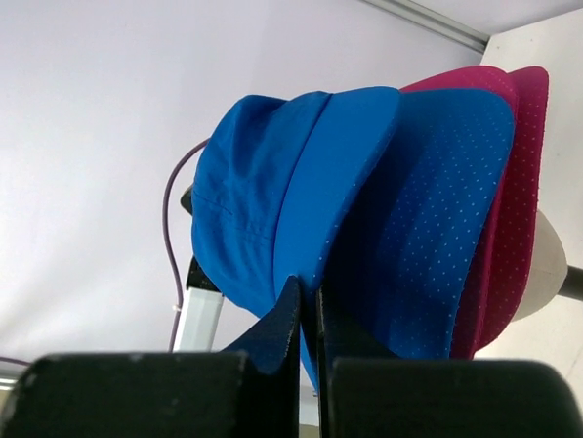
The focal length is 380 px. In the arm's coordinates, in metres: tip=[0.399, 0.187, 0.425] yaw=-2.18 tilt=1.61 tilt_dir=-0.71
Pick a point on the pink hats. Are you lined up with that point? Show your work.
Pink hats: at (522, 176)
Spot straight below the gripper: (313, 280)
Error right in the picture ≈ 0.063 m
Error up in the picture ≈ 0.018 m
Picture right, in the arm's axes = (cos(yaw), sin(yaw)) = (cos(-2.18), sin(-2.18)) = (-0.572, -0.820)
Picture up, in the arm's axes = (-sin(yaw), cos(yaw)) = (0.820, -0.572)
Move = error right × picture right + error up × picture up = 0.063 × (-0.572, -0.820) + 0.018 × (0.820, -0.572) = (-0.021, -0.062) m
New position = tip + move = (0.399, 0.187) + (-0.021, -0.062) = (0.378, 0.125) m
Distance to move = √((-0.021)² + (-0.062)²) = 0.065 m
Lined up (within 0.02 m)? 0.065 ≥ 0.02, so no
